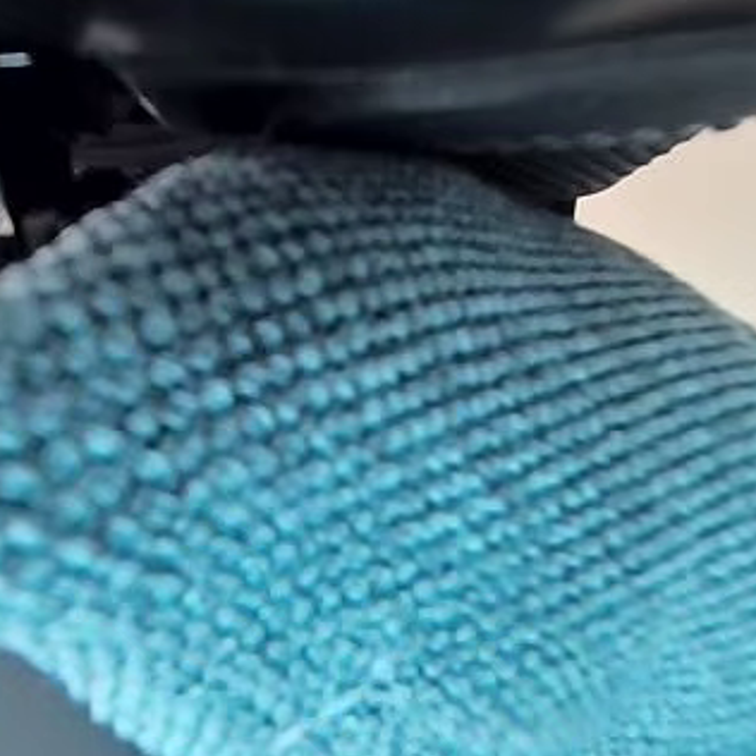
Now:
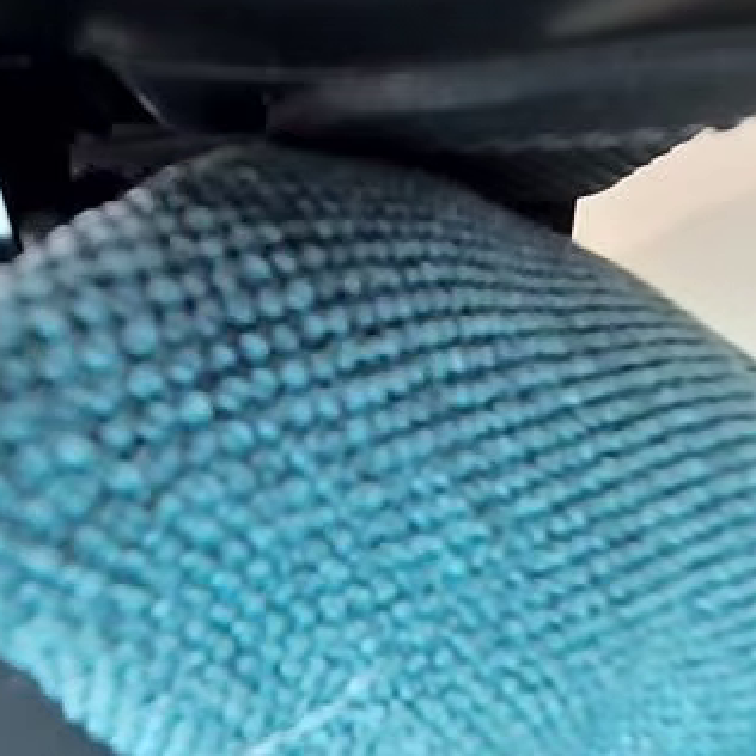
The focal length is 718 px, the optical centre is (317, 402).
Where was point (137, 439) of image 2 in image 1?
moved
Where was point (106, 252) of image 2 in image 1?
moved
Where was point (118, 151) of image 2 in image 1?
on the gripper
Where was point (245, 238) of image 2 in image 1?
moved
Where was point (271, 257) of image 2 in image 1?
moved
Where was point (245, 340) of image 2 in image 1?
moved
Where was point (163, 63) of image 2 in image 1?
on the gripper
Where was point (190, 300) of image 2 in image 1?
moved
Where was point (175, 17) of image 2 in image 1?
on the gripper
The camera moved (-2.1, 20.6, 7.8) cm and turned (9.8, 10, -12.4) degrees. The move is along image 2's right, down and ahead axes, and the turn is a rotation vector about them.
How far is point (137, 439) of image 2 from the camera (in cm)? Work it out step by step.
In image 1: it moved, so can't triangulate
Depth by eye ≈ 4.8 cm
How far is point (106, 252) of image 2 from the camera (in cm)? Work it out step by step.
In image 1: it moved, so can't triangulate
Depth by eye ≈ 4.9 cm
